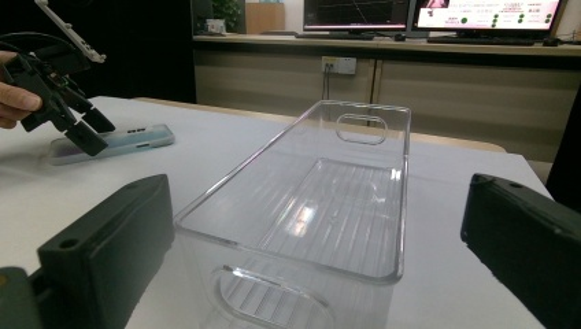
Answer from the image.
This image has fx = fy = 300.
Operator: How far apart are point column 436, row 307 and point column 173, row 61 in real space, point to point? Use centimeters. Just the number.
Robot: 147.7
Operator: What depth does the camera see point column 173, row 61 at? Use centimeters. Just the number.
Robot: 138.7
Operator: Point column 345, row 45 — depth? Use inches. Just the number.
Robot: 42.9
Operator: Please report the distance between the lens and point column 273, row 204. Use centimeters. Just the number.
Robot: 24.9
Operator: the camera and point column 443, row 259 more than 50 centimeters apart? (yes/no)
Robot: no
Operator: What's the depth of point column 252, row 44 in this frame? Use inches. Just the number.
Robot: 47.5
